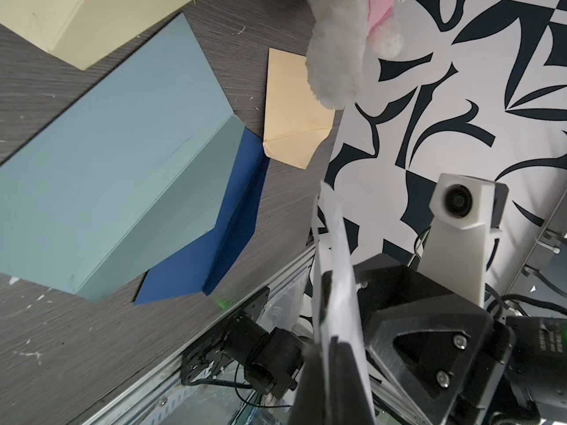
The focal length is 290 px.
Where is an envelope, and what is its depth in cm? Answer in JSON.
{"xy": [110, 190], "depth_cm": 24.6}
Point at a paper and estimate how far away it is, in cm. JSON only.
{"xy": [297, 119], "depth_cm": 45.2}
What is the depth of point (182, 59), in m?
0.26
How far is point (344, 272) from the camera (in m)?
0.09
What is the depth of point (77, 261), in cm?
24.6
